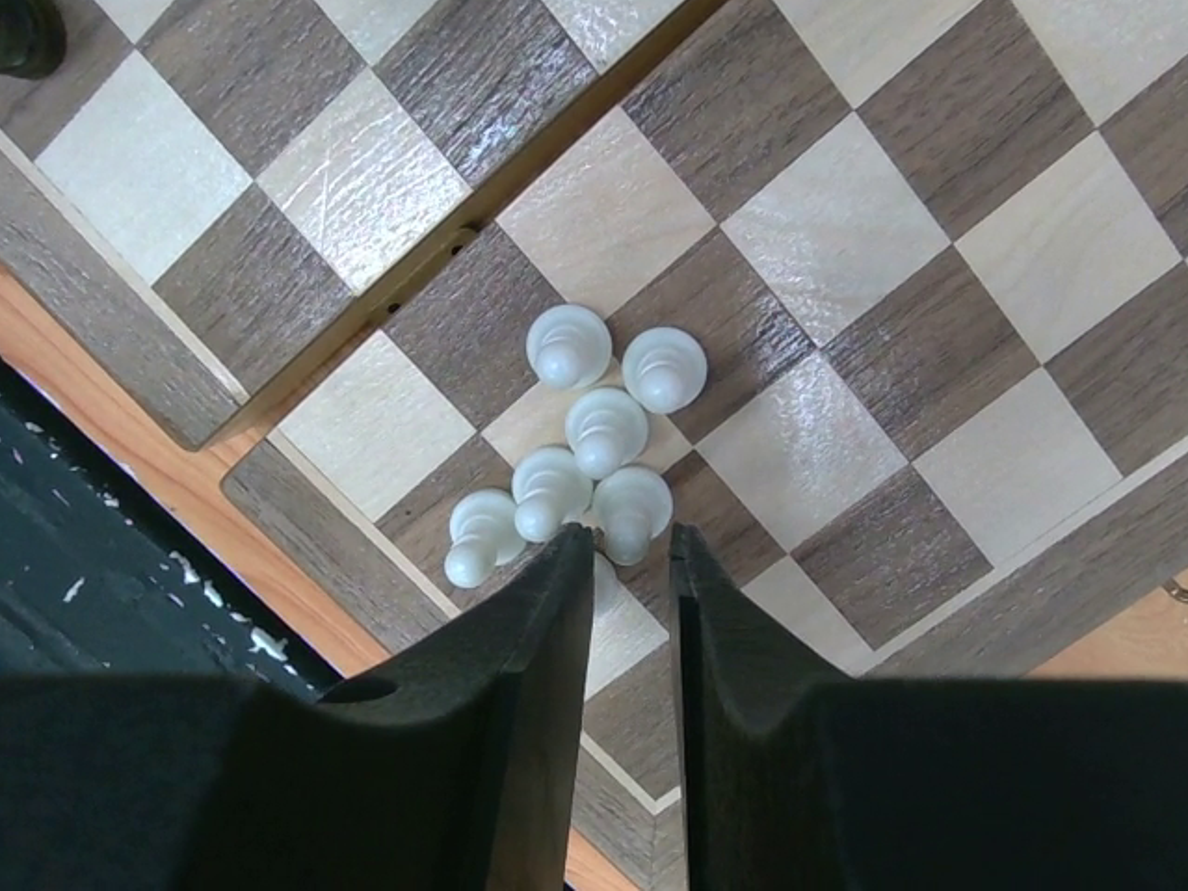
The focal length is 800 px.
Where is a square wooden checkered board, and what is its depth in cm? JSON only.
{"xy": [1012, 226], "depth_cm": 14.4}
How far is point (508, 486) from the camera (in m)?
0.16
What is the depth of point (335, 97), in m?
0.14
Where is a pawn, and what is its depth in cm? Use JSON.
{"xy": [607, 421], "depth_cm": 15.0}
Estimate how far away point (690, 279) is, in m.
0.15
